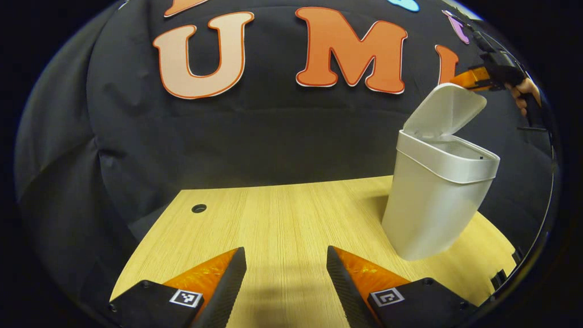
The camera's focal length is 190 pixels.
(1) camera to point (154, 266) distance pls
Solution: 0.280 metres
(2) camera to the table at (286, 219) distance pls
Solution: 0.481 metres
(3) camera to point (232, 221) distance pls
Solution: 0.473 metres
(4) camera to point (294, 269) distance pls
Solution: 0.322 metres
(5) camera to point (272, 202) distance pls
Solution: 0.551 metres
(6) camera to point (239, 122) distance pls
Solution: 0.487 metres
